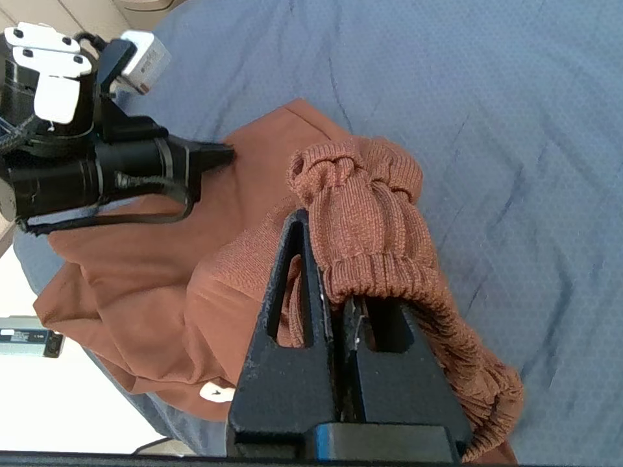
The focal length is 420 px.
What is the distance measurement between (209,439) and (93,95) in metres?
0.32

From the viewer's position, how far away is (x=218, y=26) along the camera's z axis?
0.54 m

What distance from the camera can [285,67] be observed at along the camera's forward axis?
1.630 ft

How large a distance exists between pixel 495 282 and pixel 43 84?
36.5cm

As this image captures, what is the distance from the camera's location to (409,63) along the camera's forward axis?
18.33 inches

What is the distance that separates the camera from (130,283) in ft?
1.30

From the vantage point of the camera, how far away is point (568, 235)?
14.32 inches

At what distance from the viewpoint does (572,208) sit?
0.37m

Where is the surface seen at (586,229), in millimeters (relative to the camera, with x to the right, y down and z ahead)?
(231, -3, 362)

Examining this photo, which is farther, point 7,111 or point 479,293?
point 479,293

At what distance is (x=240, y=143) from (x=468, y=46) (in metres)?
0.26

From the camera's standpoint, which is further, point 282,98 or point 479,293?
point 282,98

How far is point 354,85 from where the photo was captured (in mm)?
474

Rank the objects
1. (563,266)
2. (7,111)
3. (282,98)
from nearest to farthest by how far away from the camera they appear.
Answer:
(7,111) → (563,266) → (282,98)

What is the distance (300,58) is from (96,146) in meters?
0.28

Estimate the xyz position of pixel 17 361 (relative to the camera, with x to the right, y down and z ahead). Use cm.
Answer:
(-81.3, 35.5, 109.8)

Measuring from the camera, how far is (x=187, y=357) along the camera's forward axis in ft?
1.20

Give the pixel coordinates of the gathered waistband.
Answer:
(373, 221)
